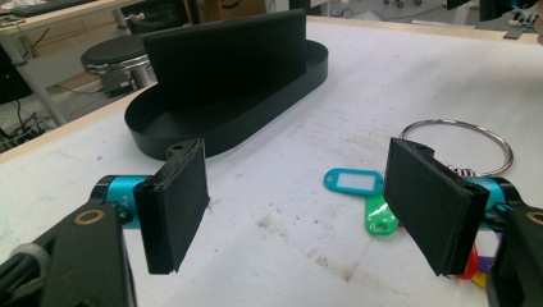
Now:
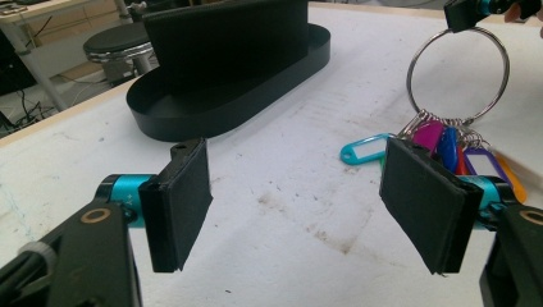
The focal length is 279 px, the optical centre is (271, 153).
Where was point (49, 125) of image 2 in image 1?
[46, 143]
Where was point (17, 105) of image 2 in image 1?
[12, 115]
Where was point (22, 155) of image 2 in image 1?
[17, 174]
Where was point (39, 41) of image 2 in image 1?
[36, 52]
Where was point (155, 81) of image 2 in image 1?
[154, 97]
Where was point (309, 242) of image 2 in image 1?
[310, 268]
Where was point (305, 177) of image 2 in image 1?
[305, 199]
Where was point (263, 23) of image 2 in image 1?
[261, 41]
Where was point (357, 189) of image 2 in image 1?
[358, 212]
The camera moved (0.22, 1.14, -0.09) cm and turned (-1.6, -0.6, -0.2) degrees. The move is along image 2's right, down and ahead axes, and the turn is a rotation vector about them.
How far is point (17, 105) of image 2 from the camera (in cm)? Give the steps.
Match in image 1: (12, 115)
Lens distortion: small
With the camera's turn undone = (12, 115) rotated by (1.6, 0.6, 0.2) degrees = (16, 107)
Parallax in y = 107 − 105 = 2 px, too small to triangulate
Estimated depth ≈ 187.6 cm
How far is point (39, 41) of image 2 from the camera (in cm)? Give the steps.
Match in image 1: (36, 52)
Lens distortion: small
With the camera's turn undone = (36, 52) rotated by (1.6, 0.6, 0.2) degrees = (39, 43)
Parallax in y = 43 − 41 = 2 px, too small to triangulate
Estimated depth ≈ 142.2 cm
